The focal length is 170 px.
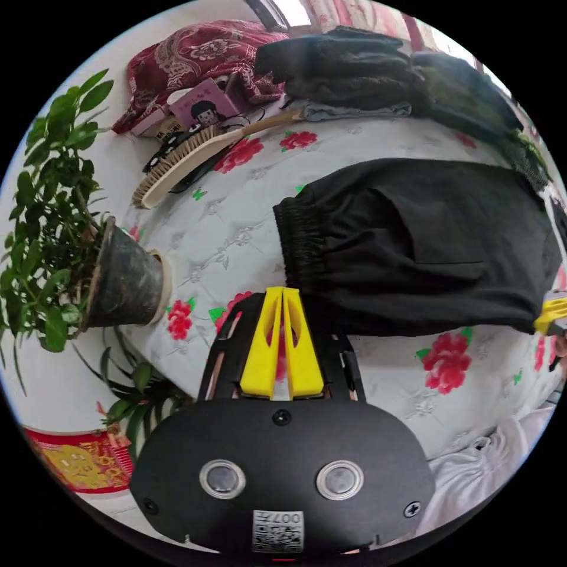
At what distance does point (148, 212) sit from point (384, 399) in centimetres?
74.9

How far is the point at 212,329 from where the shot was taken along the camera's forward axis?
23.7 cm

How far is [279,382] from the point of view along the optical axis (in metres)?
0.192

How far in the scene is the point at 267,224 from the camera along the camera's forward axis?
0.788 feet

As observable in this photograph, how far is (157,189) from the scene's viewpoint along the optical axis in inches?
11.54

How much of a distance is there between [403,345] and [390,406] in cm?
7.4

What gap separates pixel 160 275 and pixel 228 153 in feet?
1.103

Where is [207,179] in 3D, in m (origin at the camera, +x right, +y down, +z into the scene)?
(-0.188, -0.264, 0.325)

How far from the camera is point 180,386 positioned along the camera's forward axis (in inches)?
9.35

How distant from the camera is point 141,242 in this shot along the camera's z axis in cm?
38.8

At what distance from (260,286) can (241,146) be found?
369 mm

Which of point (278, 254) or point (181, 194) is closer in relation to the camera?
point (278, 254)

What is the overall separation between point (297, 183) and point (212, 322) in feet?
0.846

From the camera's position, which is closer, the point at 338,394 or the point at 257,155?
the point at 338,394

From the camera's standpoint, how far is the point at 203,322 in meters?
0.245

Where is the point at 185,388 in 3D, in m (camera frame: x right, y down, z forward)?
(-0.178, 0.179, 0.233)

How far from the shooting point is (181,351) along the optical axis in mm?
248

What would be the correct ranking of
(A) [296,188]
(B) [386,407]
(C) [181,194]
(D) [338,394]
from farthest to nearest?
(C) [181,194] > (A) [296,188] > (B) [386,407] > (D) [338,394]

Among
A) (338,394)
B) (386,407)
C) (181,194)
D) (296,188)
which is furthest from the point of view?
(181,194)

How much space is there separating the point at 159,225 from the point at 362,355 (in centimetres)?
53.9

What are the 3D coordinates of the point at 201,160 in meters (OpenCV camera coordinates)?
(-0.205, -0.310, 0.303)

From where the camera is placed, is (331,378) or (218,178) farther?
(218,178)

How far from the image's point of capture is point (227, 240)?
0.856 feet
